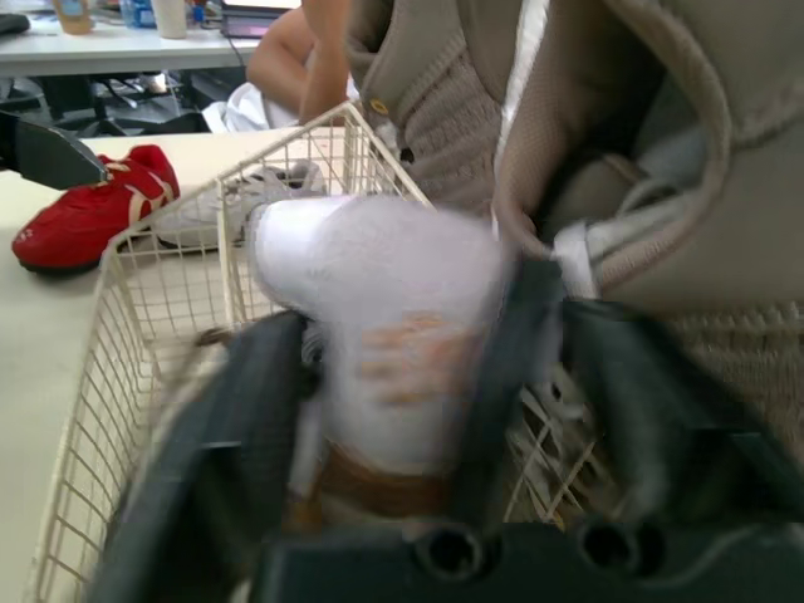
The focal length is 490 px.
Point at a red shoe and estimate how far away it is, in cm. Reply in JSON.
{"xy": [68, 235], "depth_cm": 39.6}
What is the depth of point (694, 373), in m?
0.076
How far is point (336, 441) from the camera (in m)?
0.094
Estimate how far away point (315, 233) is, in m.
0.090
